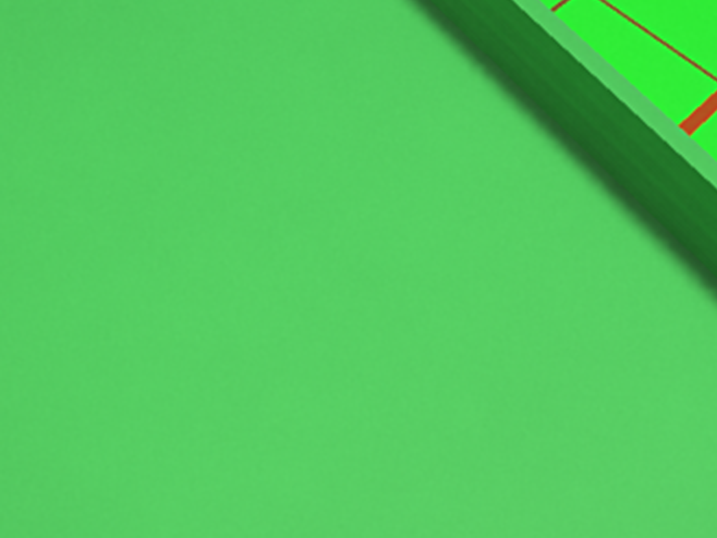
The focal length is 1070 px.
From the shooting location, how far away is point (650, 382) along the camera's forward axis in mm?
179

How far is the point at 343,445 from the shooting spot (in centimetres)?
16.0

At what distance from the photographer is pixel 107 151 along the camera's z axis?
179mm

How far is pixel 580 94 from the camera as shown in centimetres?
19.9

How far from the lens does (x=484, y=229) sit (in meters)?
0.189

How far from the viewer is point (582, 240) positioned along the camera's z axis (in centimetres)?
19.2

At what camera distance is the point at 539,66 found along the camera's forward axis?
20.3cm
